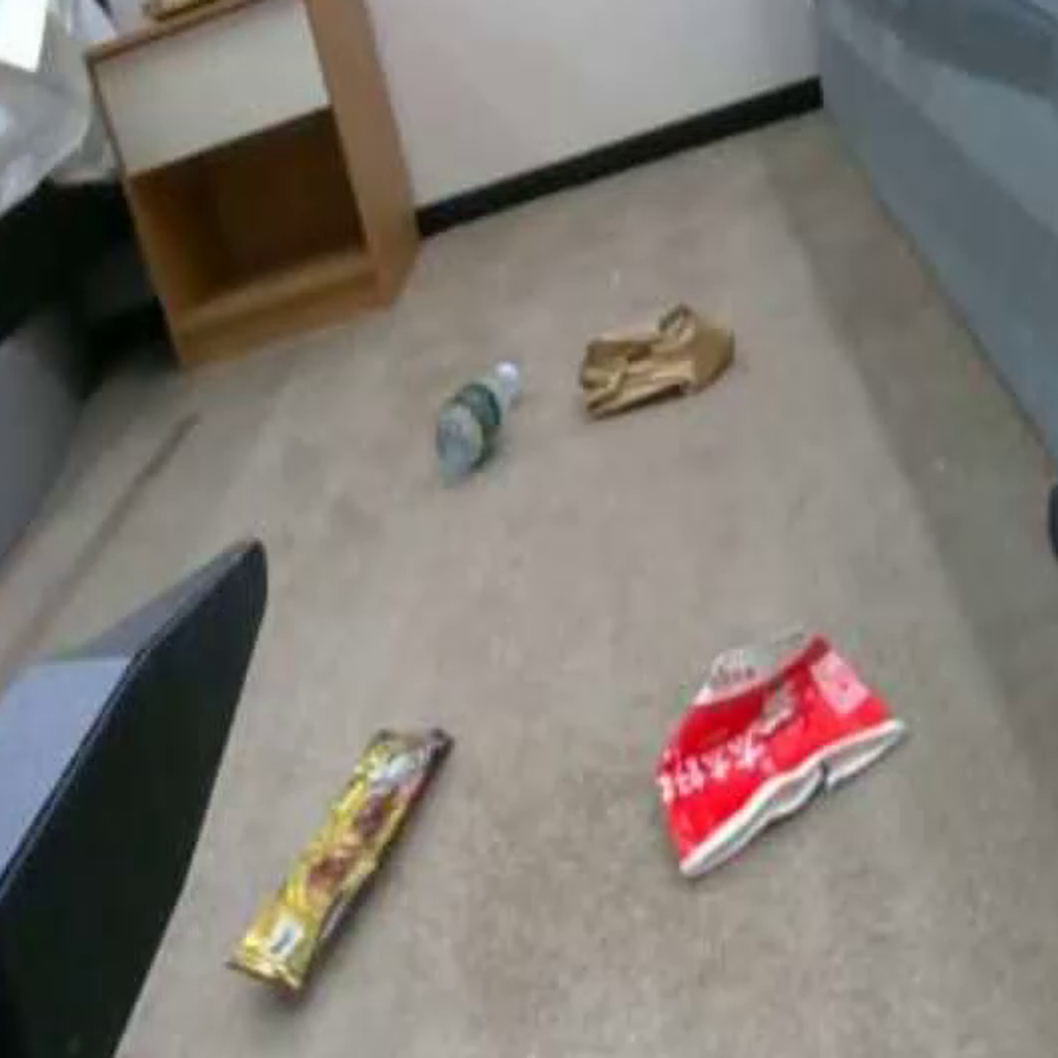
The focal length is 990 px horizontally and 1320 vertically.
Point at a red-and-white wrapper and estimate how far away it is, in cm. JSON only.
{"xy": [768, 742], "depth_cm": 64.9}
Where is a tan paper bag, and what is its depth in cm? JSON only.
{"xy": [656, 361], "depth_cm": 113.0}
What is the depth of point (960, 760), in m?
0.620
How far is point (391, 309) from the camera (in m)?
1.700
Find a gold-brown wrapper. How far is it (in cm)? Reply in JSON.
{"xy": [343, 860], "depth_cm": 69.0}
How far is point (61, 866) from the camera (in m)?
0.081
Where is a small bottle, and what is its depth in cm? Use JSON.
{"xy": [475, 419], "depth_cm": 111.3}
